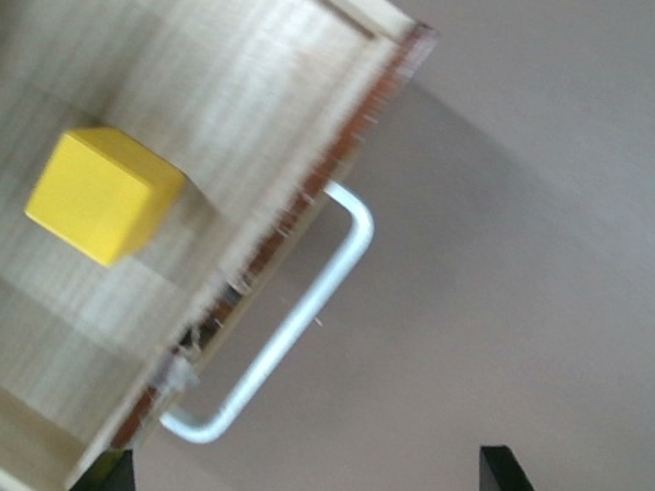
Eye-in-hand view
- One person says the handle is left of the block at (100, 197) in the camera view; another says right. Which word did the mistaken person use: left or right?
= left
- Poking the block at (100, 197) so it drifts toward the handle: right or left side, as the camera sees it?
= left
